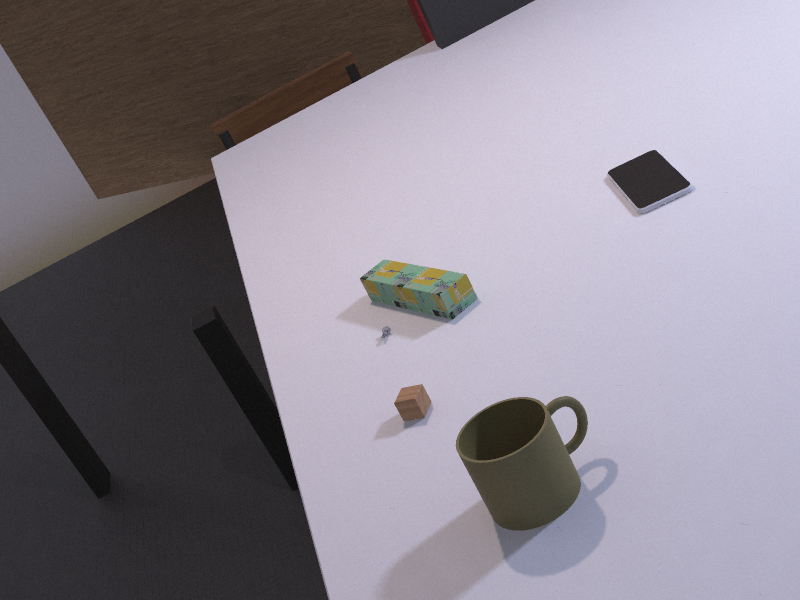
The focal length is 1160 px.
> Please tell me the depth of point 385,52 as seen from the camera. (in m)
~4.91 m.
> The phone at 649,181 to the cube at 413,402, how far (m)?
~0.48 m.
> From where this photo was taken, how far away is the box at 419,288 (m)?
~1.48 m.
> Judging from the image, how far is the box at 419,288 from the mug at 529,471 (m)?
~0.49 m.
> When you look at this photo, can you tell me which of the two, the cube at 413,402 or the mug at 529,471, is positioned farther away from the camera that took it?
The cube.
> how much deeper in the frame is point 417,248 than point 309,486
(in m)
~0.41 m.
> Point 309,486 to point 439,73, how far (m)?
~1.31 m.
> Which one is more distant from the lens: point 439,73 or the phone at 649,181?
Point 439,73.
